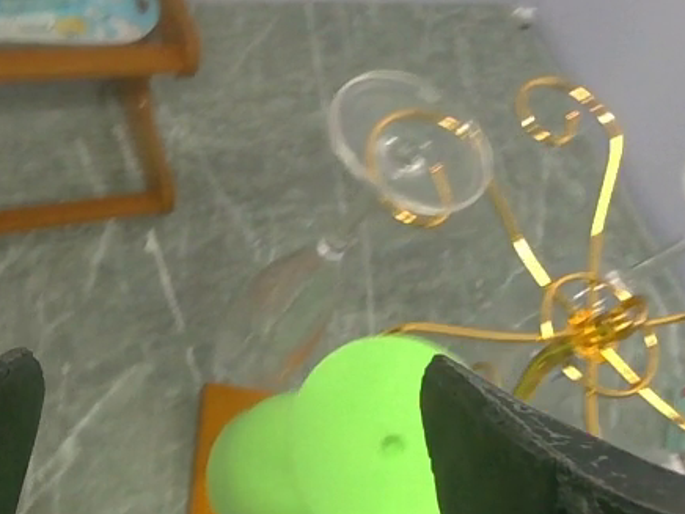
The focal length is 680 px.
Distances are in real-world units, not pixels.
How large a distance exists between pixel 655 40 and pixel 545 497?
930 millimetres

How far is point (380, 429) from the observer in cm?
23.0

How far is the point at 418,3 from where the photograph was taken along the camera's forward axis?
0.91 m

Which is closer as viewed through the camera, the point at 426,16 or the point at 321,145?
the point at 321,145

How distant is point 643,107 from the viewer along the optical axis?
919 millimetres

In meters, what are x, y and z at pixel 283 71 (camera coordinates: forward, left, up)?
(0.749, 0.067, 0.203)

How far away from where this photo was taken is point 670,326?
0.82 meters

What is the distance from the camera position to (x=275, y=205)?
663mm

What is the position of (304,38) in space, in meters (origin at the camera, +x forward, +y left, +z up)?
(0.788, 0.047, 0.251)

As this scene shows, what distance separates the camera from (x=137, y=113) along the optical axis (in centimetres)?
60.3

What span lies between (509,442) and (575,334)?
219 millimetres

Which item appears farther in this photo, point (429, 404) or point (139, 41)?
point (139, 41)

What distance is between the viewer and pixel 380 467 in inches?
8.87

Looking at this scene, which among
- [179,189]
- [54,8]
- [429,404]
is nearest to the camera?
[429,404]

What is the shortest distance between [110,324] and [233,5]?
0.41 m

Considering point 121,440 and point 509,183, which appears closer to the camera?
point 121,440

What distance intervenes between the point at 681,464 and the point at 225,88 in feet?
1.95

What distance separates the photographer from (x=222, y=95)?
697 mm

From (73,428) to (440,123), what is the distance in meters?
0.36

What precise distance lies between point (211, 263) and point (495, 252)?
12.73 inches

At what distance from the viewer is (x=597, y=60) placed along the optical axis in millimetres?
962

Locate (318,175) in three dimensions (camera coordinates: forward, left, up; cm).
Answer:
(70.3, 2.7, 8.4)

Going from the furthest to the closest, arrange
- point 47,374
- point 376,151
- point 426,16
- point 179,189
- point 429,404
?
point 426,16 → point 179,189 → point 47,374 → point 376,151 → point 429,404
